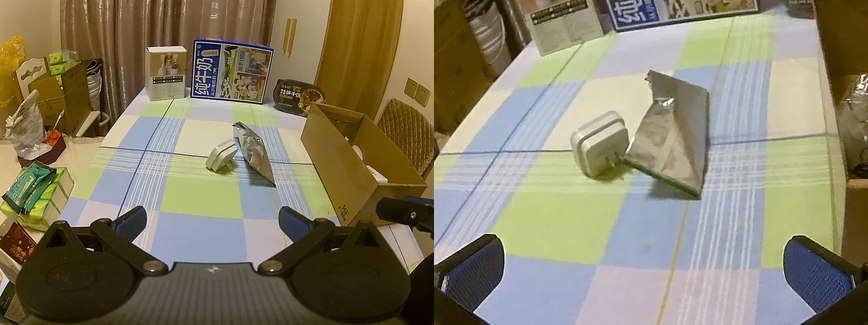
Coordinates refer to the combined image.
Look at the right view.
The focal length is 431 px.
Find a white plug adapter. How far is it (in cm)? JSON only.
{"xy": [598, 142], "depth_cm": 44.9}
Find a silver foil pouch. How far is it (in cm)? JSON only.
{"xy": [671, 138], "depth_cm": 42.2}
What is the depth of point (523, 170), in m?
0.528
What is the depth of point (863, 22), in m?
0.447
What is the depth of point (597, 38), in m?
0.797
